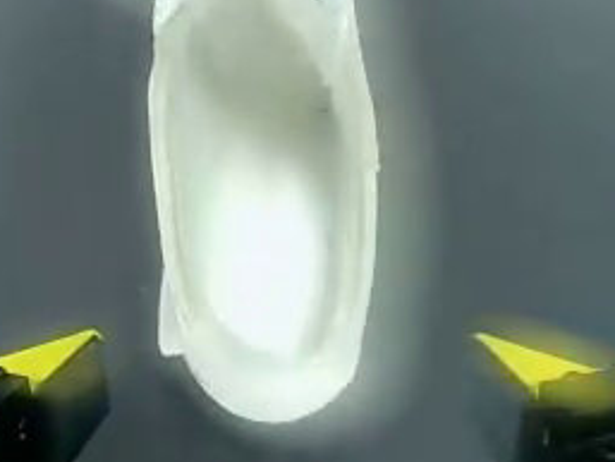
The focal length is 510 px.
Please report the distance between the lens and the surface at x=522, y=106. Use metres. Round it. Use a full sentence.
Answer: Relative to the camera, the surface at x=522, y=106 sits at a depth of 0.29 m.
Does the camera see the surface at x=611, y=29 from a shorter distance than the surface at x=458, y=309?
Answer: no
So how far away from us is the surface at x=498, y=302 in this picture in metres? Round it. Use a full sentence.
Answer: The distance from the camera to the surface at x=498, y=302 is 0.27 m.
